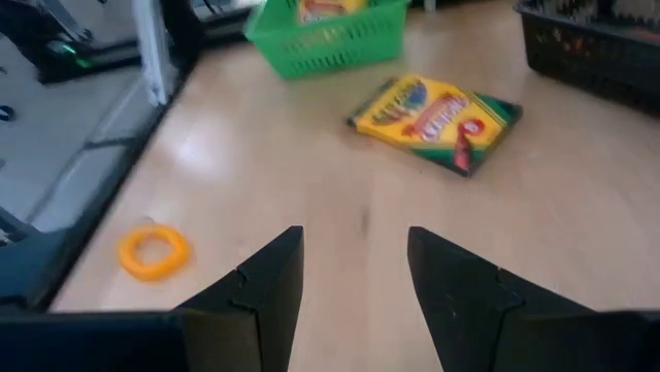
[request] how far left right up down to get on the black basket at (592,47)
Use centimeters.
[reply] 15.4 to the right; 6.3 up
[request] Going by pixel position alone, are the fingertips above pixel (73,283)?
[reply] yep
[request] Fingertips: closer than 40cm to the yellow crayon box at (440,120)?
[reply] yep
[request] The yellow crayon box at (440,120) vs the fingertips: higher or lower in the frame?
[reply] higher
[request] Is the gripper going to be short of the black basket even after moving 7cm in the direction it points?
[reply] yep
